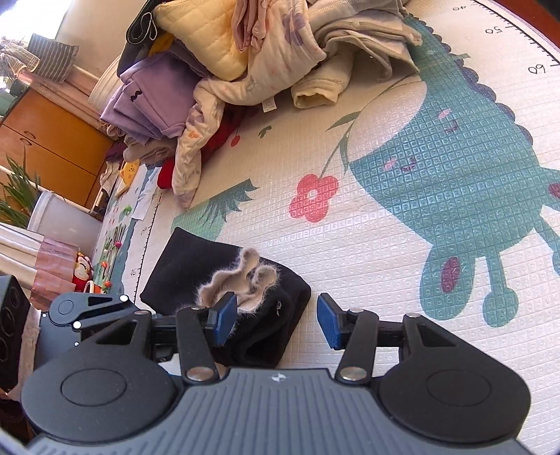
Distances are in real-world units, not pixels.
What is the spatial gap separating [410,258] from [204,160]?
1.298ft

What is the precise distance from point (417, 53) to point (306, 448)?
1.244 feet

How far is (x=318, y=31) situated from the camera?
0.238m

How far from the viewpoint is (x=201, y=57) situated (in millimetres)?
311

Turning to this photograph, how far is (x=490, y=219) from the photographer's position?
0.465ft

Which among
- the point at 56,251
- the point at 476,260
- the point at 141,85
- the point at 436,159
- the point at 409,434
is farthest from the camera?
the point at 56,251

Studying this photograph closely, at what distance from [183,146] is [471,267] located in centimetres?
39.9

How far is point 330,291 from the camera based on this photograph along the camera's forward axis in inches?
8.31

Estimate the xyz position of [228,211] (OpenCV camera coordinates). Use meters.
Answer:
(-0.066, -0.035, 0.353)

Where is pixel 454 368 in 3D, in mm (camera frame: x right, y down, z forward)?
(47, 35, 50)

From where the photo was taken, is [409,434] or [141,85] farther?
[141,85]

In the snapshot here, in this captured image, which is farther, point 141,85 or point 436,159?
point 141,85

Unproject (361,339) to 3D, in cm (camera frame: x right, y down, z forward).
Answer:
(2.6, 3.2, 7.4)

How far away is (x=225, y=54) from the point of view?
31.3cm

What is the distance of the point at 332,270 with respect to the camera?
0.715 ft

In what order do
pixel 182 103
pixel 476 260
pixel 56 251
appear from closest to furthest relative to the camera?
pixel 476 260
pixel 182 103
pixel 56 251

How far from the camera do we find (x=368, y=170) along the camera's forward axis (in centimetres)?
23.0

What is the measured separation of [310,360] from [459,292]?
128mm

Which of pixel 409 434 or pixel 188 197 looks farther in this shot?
pixel 188 197

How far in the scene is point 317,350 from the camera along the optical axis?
19.6 cm

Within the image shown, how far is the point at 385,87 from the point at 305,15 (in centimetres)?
12.8

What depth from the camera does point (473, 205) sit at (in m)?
0.154

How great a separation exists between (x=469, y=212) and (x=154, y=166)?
623 mm
